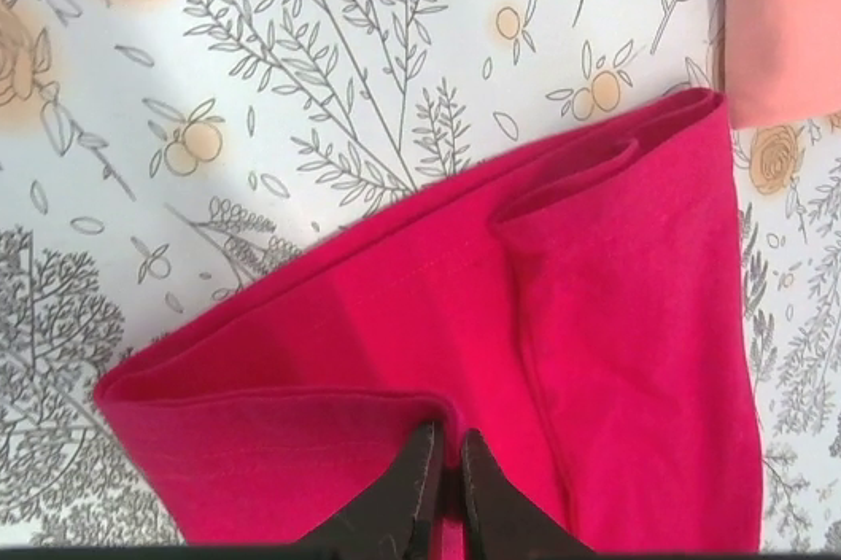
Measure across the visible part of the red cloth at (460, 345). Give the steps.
Physical size: about 23.1 cm
Edge pixels: (100, 380), (740, 318)
Apparent size = sqrt((740 - 100)^2 + (380 - 318)^2) = 643 px
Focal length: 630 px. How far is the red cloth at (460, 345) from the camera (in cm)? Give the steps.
Distance = focal length * physical size / apparent size = 630 * 23.1 / 643 = 22.6 cm
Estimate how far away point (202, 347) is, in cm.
18.0
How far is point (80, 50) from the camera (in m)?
0.150
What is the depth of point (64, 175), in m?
0.157
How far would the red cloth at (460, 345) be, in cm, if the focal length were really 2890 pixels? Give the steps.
Distance = focal length * physical size / apparent size = 2890 * 23.1 / 643 = 103.8 cm
